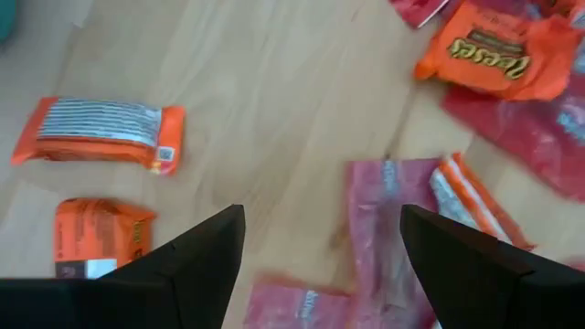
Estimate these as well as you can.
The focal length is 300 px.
Q1. If pixel rows were numbered from the bottom of the photo upward, which of the orange wrapper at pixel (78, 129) or the pale pink packet at pixel (287, 306) would sit on a higher-numbered row?
(A) the pale pink packet (B) the orange wrapper
A1. B

Q2. Suppose wrapping paper unrolled sideways across the frame reached the pale pink packet at pixel (287, 306) first and the orange wrapper second. Which edge, left or right, did it start at?
(A) left (B) right
A2. B

Q3. If the camera pans steadily, which direction, left or right, keeps the orange wrapper in view the longest?
(A) right (B) left
A3. B

